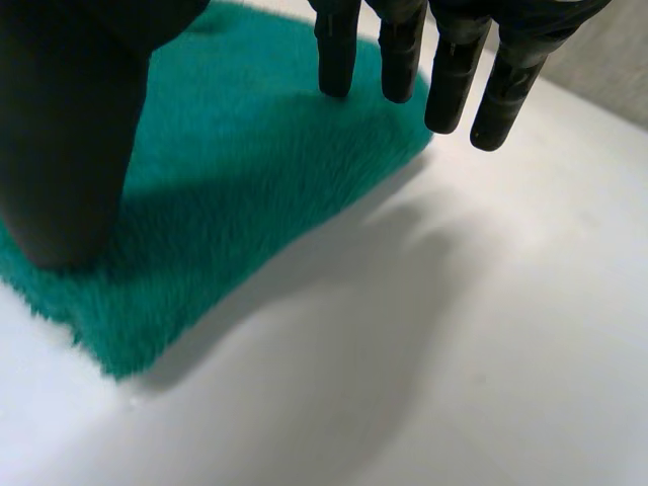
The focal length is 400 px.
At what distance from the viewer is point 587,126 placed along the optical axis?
433mm

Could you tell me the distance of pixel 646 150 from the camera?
0.423 meters

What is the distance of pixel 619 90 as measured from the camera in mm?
500

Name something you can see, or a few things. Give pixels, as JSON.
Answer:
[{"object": "towel", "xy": [244, 152]}]

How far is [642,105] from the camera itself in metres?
0.488
